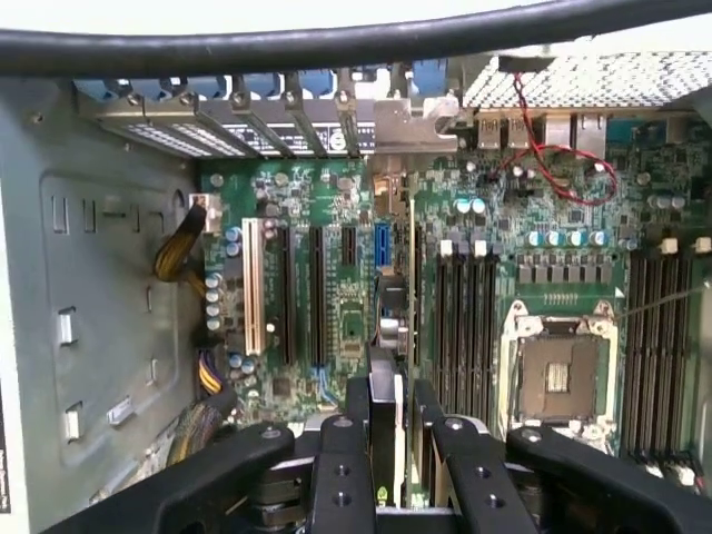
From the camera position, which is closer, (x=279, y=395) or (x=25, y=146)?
(x=25, y=146)

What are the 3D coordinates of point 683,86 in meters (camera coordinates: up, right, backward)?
(0.086, 0.152, -0.201)

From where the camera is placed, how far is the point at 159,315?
244mm

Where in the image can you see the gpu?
(387, 323)

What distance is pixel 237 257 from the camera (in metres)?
0.282

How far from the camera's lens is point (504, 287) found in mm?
283

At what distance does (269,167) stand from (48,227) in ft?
0.477

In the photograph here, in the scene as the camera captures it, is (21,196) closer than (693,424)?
Yes

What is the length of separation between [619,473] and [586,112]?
0.216 meters

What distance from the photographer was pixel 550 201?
10.93 inches

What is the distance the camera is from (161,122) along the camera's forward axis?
0.181 m

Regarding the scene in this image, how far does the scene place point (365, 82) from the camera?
16.6cm

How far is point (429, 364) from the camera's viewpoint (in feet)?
0.945

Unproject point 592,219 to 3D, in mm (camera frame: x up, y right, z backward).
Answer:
(34, 152, -278)

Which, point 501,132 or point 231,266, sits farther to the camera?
point 231,266

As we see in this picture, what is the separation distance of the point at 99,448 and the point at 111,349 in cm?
4.3

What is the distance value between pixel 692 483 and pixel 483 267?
7.45 inches

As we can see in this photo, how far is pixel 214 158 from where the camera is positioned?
0.916 feet
